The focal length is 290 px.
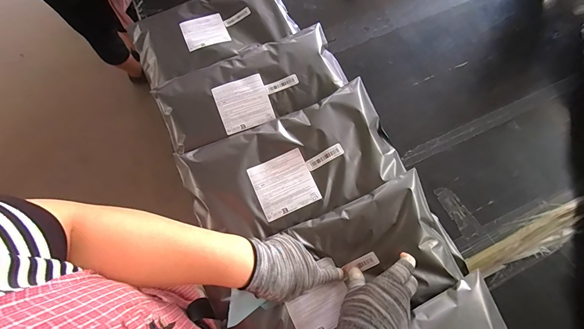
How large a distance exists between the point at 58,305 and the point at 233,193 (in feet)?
0.98

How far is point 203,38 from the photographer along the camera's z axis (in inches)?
27.58

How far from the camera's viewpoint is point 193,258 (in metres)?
0.34

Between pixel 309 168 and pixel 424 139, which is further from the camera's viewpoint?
pixel 424 139

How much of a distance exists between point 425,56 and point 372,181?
0.41 metres

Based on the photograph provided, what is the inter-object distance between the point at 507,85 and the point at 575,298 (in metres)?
0.45

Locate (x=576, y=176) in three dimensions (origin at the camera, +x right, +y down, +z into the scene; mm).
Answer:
(579, 24, 598)

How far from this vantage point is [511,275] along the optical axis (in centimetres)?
53.8

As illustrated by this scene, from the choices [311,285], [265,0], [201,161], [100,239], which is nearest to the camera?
[100,239]

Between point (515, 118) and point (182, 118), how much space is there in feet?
2.35

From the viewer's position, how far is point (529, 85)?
685mm

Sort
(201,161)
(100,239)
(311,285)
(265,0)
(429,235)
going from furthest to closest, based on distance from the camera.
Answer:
(265,0) → (201,161) → (429,235) → (311,285) → (100,239)

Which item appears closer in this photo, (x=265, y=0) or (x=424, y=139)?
(x=424, y=139)

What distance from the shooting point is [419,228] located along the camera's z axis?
1.520 ft

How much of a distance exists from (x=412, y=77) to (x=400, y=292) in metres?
0.51

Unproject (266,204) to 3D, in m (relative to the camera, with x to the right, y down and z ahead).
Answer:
(-0.043, 0.068, 0.503)

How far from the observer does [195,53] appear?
2.258 ft

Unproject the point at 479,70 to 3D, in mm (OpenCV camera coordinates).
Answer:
(454, -228, 712)

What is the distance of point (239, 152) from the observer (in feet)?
1.73

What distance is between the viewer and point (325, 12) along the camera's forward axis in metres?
0.79

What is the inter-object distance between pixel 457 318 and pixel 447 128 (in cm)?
39.3

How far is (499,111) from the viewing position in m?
0.66

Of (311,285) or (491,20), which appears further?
(491,20)
